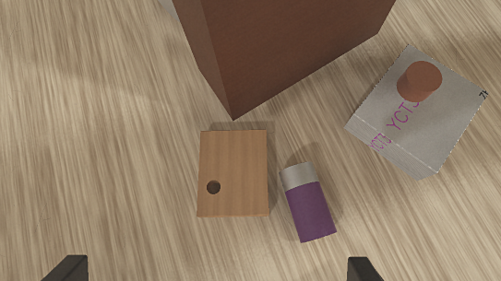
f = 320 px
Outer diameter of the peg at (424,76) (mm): 24
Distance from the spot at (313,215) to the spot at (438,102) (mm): 122
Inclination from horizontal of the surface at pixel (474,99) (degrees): 0
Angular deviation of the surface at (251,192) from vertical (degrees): 90
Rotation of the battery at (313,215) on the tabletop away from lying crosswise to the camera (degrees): 74
